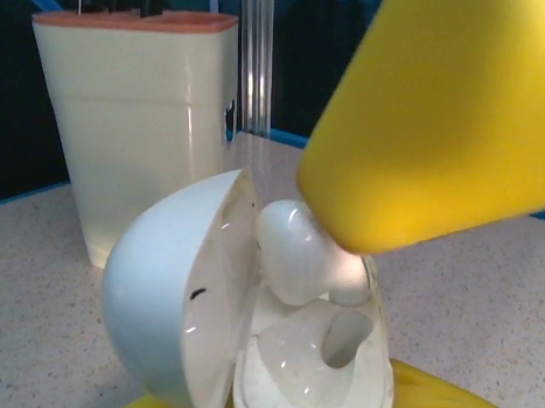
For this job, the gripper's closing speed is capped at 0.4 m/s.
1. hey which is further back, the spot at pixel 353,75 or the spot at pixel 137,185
The spot at pixel 137,185
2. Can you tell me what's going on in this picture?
A yellow gripper finger reaches over an open white earbud case holding one earbud, with a cream container that has a pinkish-orange top standing behind it on a speckled surface.
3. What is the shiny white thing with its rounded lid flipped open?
An earbud case
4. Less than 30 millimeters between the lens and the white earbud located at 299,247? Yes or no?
No
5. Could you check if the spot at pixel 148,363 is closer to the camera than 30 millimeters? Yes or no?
No
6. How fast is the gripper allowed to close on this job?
At most 0.4 m/s
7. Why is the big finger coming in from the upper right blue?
It isn't blue; it's yellow.
